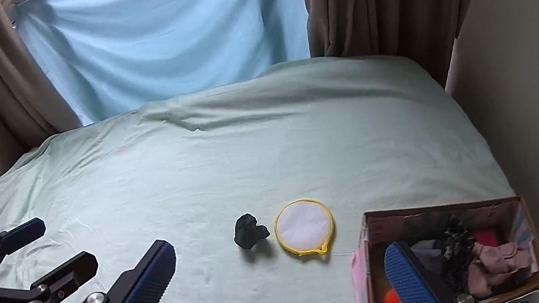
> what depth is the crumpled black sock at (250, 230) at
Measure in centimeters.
42.2 cm.
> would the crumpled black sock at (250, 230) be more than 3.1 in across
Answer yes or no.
No.
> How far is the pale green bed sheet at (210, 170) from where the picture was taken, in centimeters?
55.5 cm.
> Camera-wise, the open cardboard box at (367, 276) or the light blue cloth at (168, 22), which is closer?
The open cardboard box.
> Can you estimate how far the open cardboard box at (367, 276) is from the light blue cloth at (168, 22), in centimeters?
94.8 cm.
